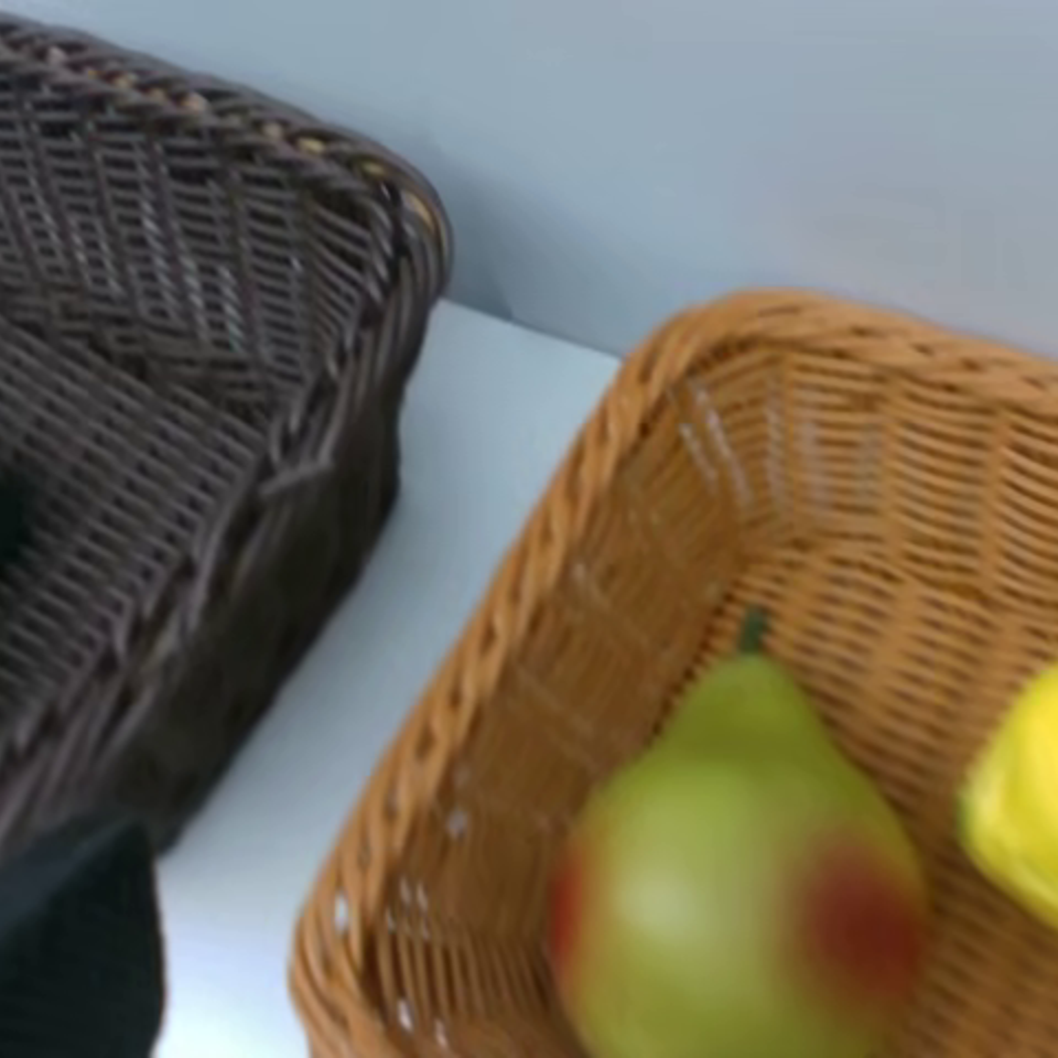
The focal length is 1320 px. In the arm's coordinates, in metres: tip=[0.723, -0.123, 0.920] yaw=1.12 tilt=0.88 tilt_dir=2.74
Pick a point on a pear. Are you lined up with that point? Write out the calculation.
Pear: at (741, 862)
Where the gripper would land, going straight down: (720, 1049)
Error right in the picture ≈ 0.004 m
Error up in the picture ≈ 0.028 m
Picture right, in the arm's axes = (cos(yaw), sin(yaw)) = (cos(1.12), sin(1.12)) = (0.436, 0.900)
Picture up, in the arm's axes = (-sin(yaw), cos(yaw)) = (-0.900, 0.436)
Move = error right × picture right + error up × picture up = 0.004 × (0.436, 0.900) + 0.028 × (-0.900, 0.436) = (-0.023, 0.016) m
Target = tip + move = (0.723, -0.123) + (-0.023, 0.016) = (0.700, -0.107) m
Length of the move = √((-0.023)² + 0.016²) = 0.028 m
Lined up (within 0.02 m)? 0.028 ≥ 0.02, so no
